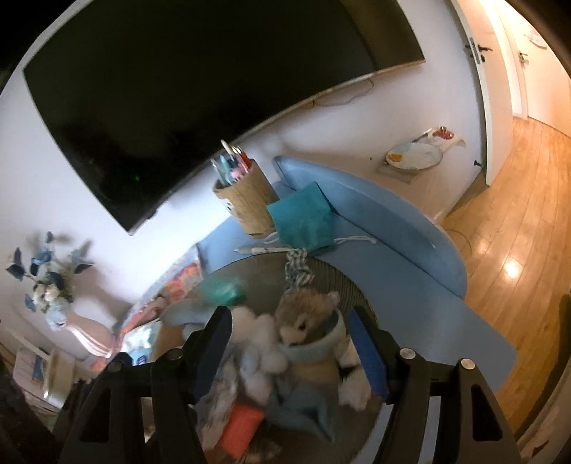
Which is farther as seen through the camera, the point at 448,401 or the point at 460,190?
the point at 460,190

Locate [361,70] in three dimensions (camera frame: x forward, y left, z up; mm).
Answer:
(409, -179, 397)

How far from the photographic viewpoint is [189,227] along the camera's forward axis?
0.51 metres

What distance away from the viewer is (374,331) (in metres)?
0.08

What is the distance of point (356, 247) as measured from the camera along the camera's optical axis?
0.29 metres

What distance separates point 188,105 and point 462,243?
4.262ft

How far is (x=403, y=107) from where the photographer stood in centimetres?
61.9

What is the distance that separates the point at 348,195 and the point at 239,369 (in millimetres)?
247

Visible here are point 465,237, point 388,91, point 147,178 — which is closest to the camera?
point 147,178

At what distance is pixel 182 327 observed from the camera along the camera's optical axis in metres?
0.24

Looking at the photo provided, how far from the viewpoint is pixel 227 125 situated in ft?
1.18

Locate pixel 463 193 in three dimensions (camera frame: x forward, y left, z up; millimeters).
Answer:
(1112, -1179, 290)

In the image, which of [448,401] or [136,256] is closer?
[448,401]

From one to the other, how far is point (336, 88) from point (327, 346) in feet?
1.62

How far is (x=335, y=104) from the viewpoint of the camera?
0.53 metres

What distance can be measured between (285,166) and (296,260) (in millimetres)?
253

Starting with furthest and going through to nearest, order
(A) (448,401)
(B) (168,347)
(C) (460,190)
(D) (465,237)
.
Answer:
1. (C) (460,190)
2. (D) (465,237)
3. (B) (168,347)
4. (A) (448,401)

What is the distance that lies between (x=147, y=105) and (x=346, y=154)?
0.53 m

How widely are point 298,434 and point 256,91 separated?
0.50 metres

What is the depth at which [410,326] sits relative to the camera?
18.8cm

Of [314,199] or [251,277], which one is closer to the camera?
[251,277]

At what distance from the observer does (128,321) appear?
43.9 centimetres

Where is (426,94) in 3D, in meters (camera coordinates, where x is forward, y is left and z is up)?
(0.632, -0.557, 0.576)
